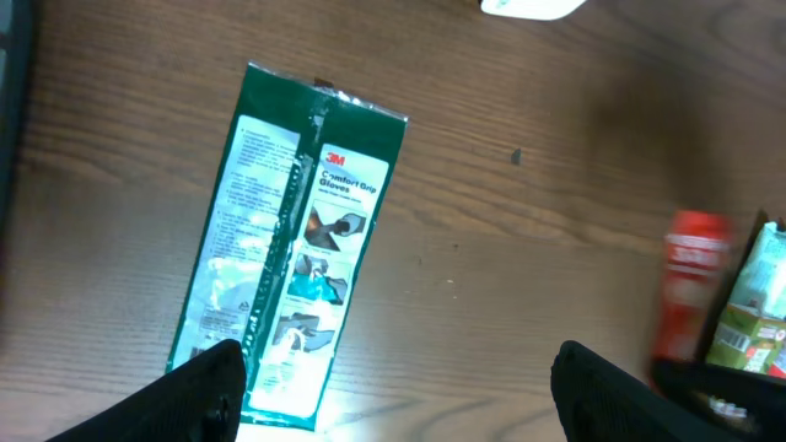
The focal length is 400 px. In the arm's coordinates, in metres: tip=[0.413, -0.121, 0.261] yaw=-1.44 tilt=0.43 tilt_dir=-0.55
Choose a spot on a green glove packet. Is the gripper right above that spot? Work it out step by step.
Green glove packet: pixel (295, 246)
Spot straight below the gripper: (312, 223)
Gap right in the image ≈ -0.015 m
Gap up in the image ≈ -0.019 m
Image right, in the arm's axes = (cos(yaw), sin(yaw)) = (cos(-1.44), sin(-1.44)) = (0.130, -0.991)
Image up, in the arm's axes = (-sin(yaw), cos(yaw)) = (0.991, 0.130)
Move = gap right * image right + gap up * image up = -0.015 * (0.130, -0.991) + (-0.019) * (0.991, 0.130) = (-0.021, 0.012) m
Target = tip + move = (0.413, -0.121) + (-0.021, 0.012) = (0.392, -0.109) m
Distance to move = sqrt((-0.021)^2 + 0.012^2) = 0.024 m
Lined up (within 0.02 m)? 0.024 >= 0.02, so no
